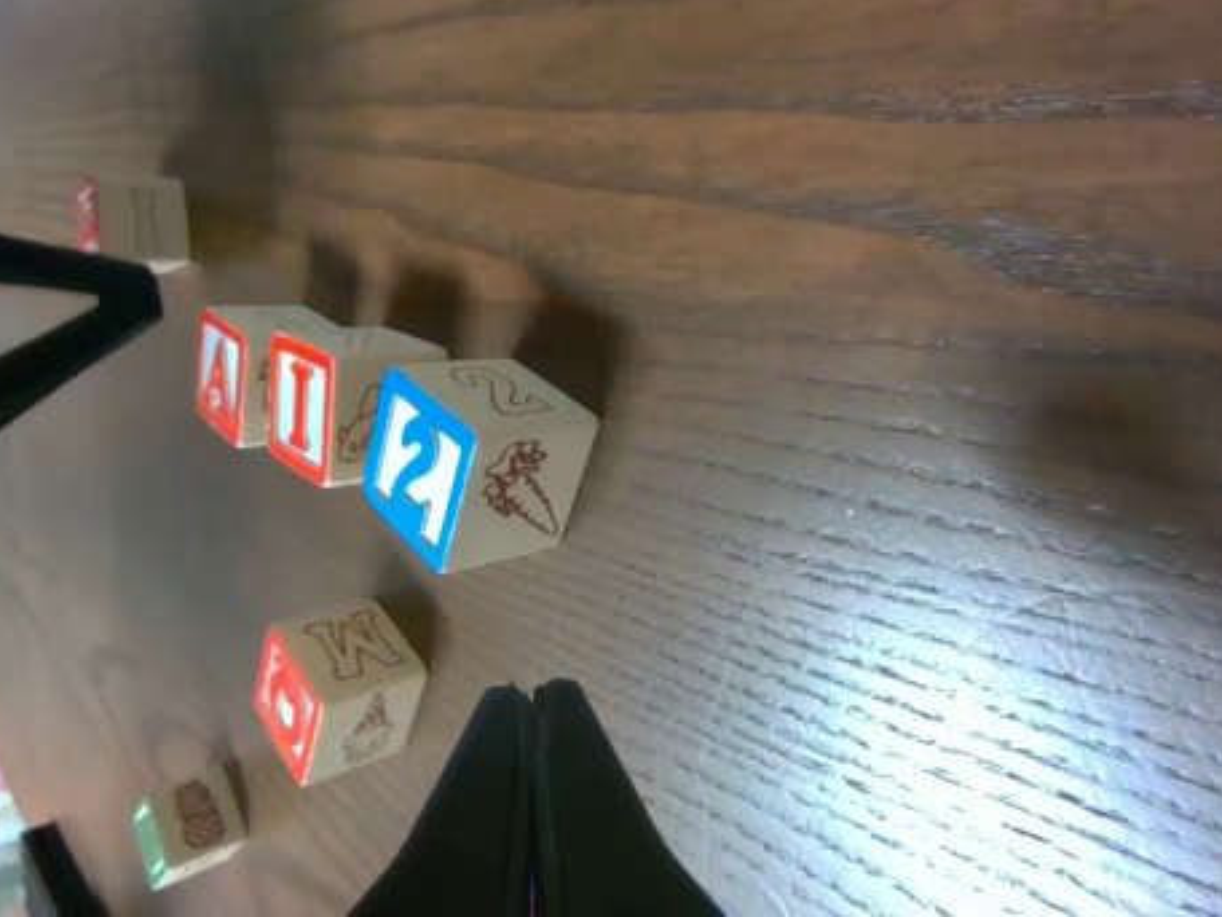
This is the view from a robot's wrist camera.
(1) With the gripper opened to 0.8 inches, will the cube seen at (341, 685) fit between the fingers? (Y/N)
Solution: N
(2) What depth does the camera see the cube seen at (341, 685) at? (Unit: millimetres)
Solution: In this image, the depth of the cube seen at (341, 685) is roughly 205 millimetres.
